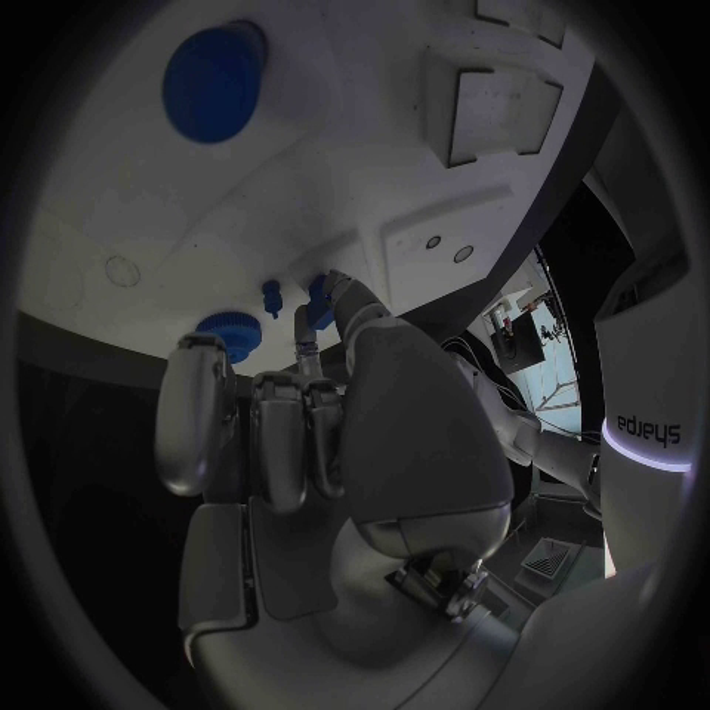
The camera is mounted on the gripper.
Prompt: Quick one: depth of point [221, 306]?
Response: 13.2 cm.

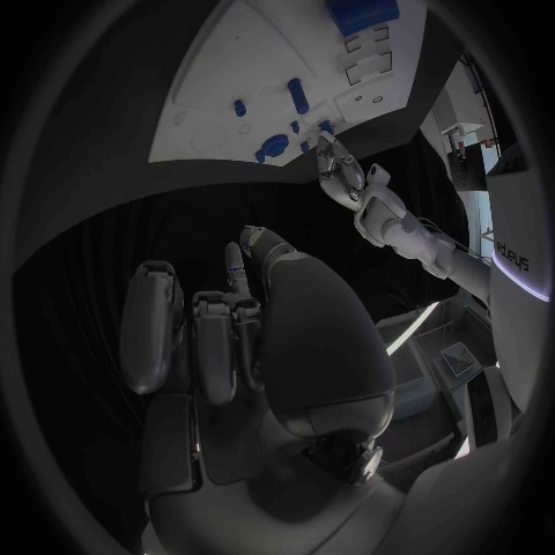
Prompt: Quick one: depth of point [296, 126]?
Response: 24.3 cm.

